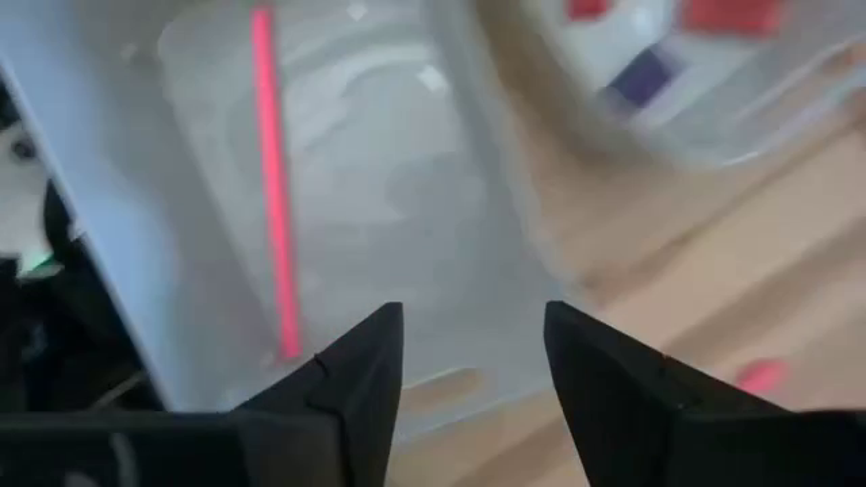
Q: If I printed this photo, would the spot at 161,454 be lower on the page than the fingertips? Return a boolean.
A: True.
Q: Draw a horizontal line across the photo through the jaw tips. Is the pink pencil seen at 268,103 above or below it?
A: Above.
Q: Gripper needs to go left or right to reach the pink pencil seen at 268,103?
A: Left.
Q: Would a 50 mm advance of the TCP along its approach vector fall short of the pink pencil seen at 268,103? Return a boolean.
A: True
